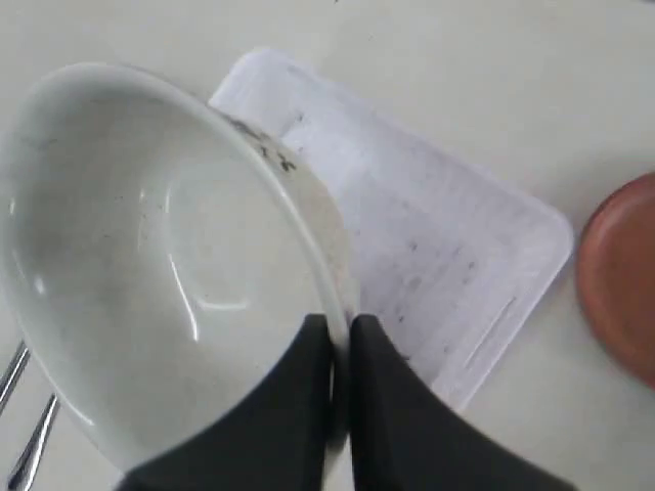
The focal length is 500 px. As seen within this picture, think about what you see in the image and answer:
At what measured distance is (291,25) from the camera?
1.289 feet

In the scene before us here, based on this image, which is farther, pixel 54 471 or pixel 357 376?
pixel 54 471

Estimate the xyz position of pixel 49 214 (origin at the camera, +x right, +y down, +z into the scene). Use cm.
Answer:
(-9.3, -0.4, 17.1)

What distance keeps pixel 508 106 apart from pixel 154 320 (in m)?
0.27

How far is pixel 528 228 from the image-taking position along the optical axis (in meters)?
0.34

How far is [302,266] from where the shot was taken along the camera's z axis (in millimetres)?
171

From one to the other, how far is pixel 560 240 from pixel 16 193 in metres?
0.30

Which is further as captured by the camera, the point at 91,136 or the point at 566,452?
the point at 566,452

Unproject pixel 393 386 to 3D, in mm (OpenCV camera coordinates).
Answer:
(11, 27, 84)

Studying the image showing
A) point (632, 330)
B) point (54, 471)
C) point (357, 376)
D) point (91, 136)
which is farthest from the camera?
point (54, 471)

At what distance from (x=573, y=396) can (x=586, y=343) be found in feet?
0.11

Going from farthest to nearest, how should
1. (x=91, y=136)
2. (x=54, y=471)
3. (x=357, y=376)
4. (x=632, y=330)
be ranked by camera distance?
1. (x=54, y=471)
2. (x=632, y=330)
3. (x=91, y=136)
4. (x=357, y=376)

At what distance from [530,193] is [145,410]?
270 millimetres

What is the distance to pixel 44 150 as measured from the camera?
0.515 ft

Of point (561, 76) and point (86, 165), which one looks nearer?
point (86, 165)

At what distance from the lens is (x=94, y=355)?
179 mm

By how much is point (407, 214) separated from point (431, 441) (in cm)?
29.2

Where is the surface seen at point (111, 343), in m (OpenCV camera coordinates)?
(-0.077, 0.042, 0.182)

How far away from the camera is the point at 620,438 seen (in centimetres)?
30.7

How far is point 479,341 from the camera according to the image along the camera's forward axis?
332mm

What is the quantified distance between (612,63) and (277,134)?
234 millimetres

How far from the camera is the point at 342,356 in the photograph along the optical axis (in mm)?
113

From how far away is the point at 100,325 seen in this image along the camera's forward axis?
18.3cm
